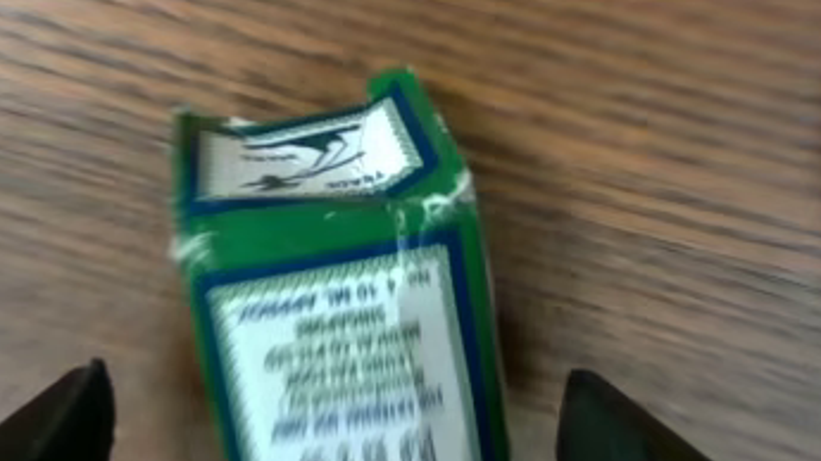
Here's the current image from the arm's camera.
Right now, the green glove package at (329, 253) is 34 mm from the gripper tips.
